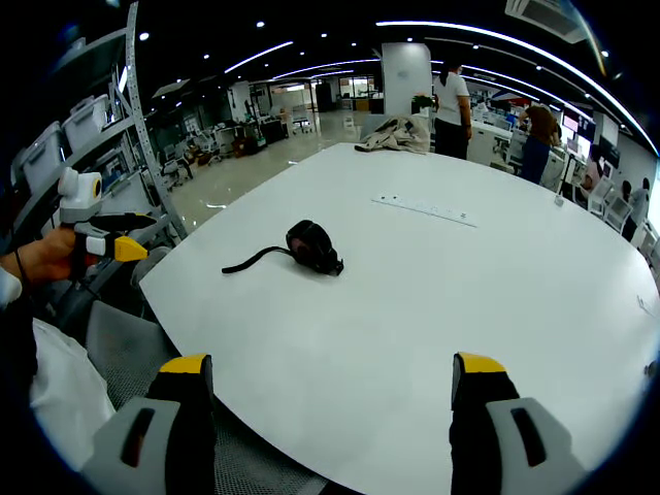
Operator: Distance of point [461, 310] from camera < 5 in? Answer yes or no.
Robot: no
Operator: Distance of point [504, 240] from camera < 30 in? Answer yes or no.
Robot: yes
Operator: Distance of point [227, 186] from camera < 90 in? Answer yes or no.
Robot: no
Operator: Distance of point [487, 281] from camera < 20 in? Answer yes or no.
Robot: yes
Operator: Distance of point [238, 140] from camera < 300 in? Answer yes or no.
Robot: yes
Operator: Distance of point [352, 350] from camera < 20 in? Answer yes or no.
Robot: yes
